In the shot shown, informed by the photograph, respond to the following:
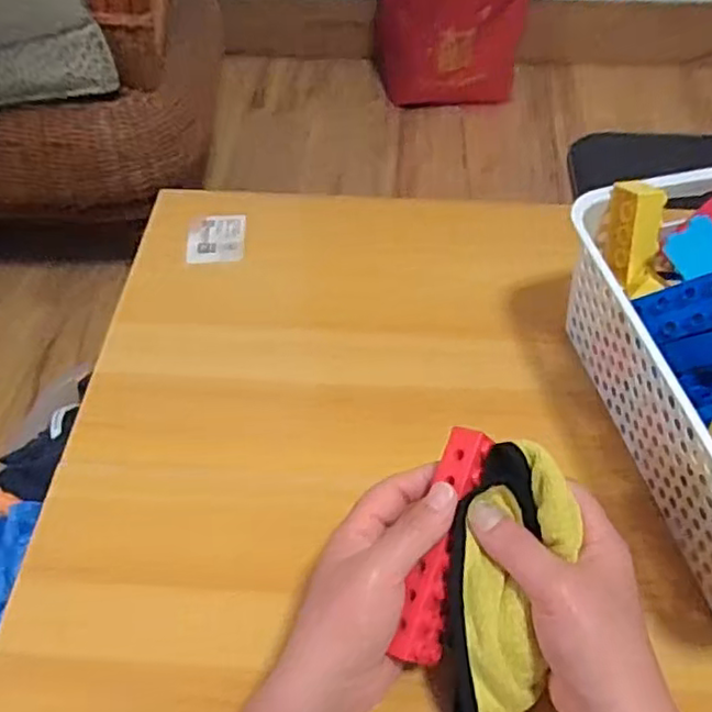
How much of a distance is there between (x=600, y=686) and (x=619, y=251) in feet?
0.95

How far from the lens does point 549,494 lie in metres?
0.35

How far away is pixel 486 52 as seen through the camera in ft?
5.26

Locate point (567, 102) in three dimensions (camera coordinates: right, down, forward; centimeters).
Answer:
(49.6, -58.2, 169.6)

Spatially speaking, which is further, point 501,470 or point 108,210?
point 108,210

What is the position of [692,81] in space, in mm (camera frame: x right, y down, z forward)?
(751, -603, 1608)

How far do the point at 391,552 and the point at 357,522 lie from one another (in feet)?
0.14

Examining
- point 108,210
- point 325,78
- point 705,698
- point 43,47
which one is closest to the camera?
point 705,698

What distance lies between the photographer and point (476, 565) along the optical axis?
0.36 meters

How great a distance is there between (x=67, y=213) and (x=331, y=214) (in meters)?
0.70

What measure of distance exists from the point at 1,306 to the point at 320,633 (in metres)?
1.13

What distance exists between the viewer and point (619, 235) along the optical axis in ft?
1.60

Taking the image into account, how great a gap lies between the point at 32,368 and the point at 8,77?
1.432 ft

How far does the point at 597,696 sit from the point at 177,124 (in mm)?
1058

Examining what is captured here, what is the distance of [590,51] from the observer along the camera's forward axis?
1.63m

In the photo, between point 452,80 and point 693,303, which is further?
point 452,80

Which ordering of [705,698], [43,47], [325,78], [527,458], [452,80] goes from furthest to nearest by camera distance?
[325,78]
[452,80]
[43,47]
[705,698]
[527,458]

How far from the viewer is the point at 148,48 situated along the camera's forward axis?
1.09 m

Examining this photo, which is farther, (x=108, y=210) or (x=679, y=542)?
(x=108, y=210)

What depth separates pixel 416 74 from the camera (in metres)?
1.61

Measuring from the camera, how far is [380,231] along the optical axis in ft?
2.13

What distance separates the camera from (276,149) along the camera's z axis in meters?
1.54

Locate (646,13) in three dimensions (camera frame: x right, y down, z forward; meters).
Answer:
(0.627, -0.728, 1.574)
